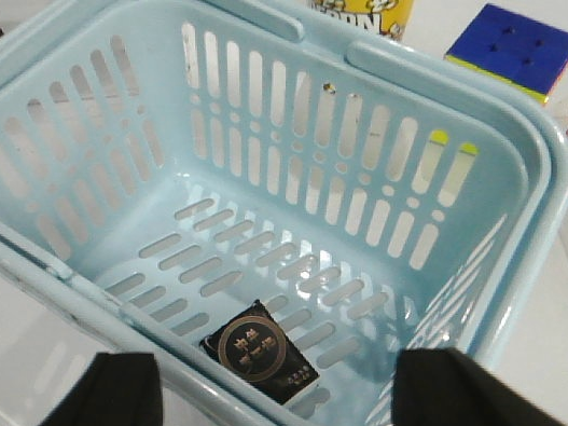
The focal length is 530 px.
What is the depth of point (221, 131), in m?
0.43
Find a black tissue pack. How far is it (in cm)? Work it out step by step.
Location: (260, 349)
Edges: (229, 322), (291, 398)
Span in pixels = √((291 − 229)² + (398 − 322)²) = 98 px
Real span ≈ 6.9 cm
Distance from the camera = focal length × real span / span in pixels = 530 × 6.9 / 98 = 37.3 cm
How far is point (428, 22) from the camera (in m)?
0.63
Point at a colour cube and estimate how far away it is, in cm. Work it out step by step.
Location: (511, 49)
Edges: (468, 27), (564, 71)
Span in pixels = √((564 − 468)² + (71 − 27)²) = 106 px
Real span ≈ 8.8 cm
Distance from the camera = focal length × real span / span in pixels = 530 × 8.8 / 106 = 44.0 cm
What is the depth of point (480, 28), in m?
0.47
